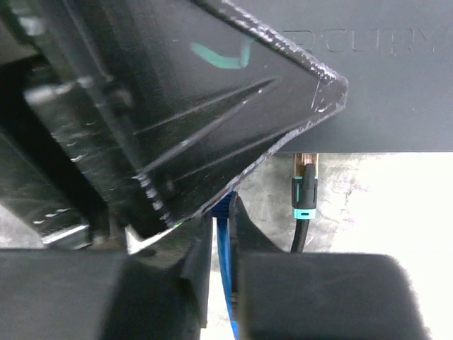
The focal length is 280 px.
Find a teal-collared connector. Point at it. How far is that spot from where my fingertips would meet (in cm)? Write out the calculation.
Where the fingertips would meet: at (221, 203), depth ≈ 14.9 cm
Teal-collared connector: at (304, 189), depth ≈ 13.9 cm
Ahead = object depth − fingertip depth = 13.9 − 14.9 = -1.0 cm
Right of the fingertips ≈ 4.2 cm
Down from the fingertips ≈ -0.8 cm
Distance = √(ahead² + right² + down²) = √((-1.0)² + 4.2² + (-0.8)²) = 4.4 cm
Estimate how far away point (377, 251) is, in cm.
15.9
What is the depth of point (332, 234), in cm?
15.9
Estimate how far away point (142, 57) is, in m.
0.065
